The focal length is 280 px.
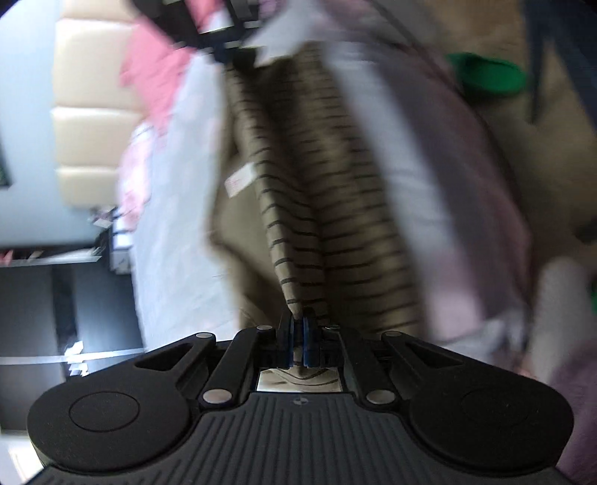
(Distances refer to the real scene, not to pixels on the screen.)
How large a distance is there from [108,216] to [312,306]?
211.3 centimetres

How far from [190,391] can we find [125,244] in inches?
79.24

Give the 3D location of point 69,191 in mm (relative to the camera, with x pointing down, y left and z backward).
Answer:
(-367, 1421, -1275)

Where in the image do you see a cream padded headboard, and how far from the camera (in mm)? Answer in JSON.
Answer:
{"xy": [89, 111], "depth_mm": 875}

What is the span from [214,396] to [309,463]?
0.093 feet

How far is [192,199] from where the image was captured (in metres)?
0.441

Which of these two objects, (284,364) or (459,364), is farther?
(284,364)

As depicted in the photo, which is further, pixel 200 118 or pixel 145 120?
pixel 145 120

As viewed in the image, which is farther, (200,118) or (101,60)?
(101,60)

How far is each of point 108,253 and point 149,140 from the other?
154.1cm

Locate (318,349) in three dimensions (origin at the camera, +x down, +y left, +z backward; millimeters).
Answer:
(37, -8, -101)

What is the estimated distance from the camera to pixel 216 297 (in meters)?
0.364

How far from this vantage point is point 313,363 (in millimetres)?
101

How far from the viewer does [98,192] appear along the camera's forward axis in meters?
1.406

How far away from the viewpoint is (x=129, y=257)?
1.772m

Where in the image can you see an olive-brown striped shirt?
[298, 208]

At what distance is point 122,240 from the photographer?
1697 millimetres

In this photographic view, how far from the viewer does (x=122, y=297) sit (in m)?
2.172

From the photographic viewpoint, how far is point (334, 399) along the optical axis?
0.060 metres

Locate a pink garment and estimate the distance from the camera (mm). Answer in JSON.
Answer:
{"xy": [149, 63], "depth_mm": 587}
